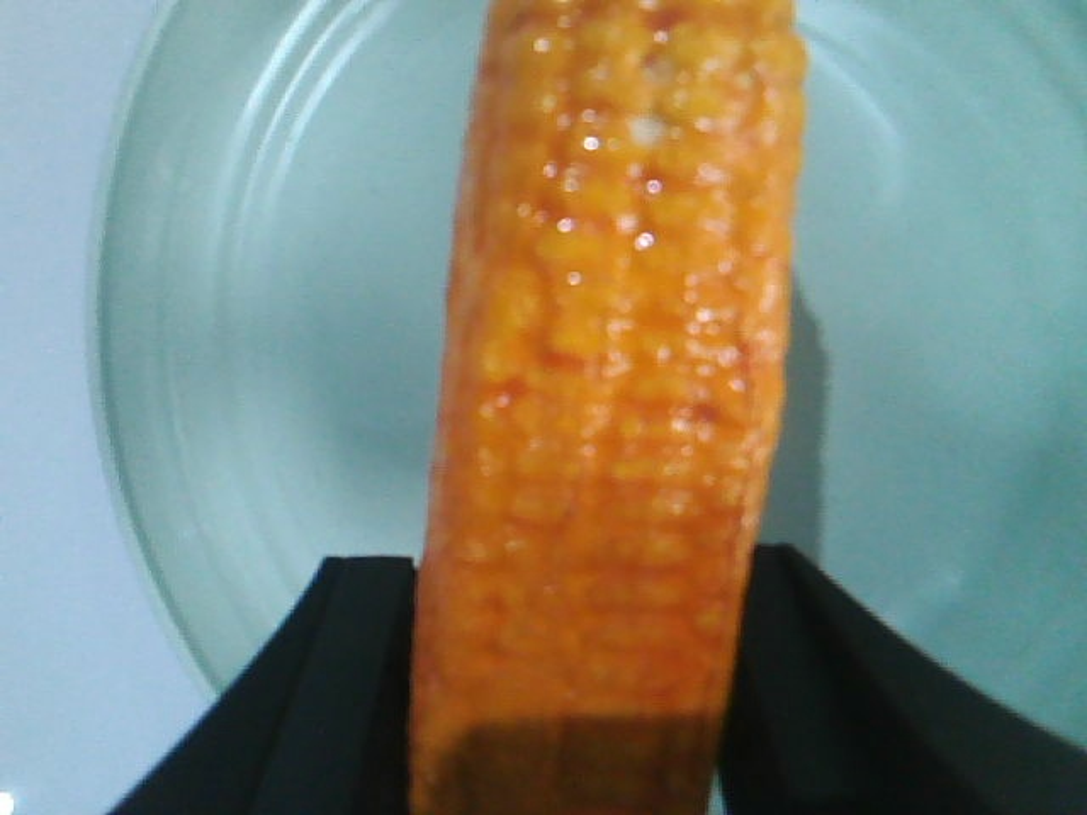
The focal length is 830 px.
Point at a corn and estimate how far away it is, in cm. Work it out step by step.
Location: (617, 331)
Opposite edges: (442, 391), (776, 425)
Size in the image = sqrt((776 - 442)**2 + (425 - 391)**2) = 336 px
True size ~ 3.5 cm
Distance = focal length * true size / size in the image = 830 * 3.5 / 336 = 8.6 cm
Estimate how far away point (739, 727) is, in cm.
8.9
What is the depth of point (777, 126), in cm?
8.3
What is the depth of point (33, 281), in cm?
20.0
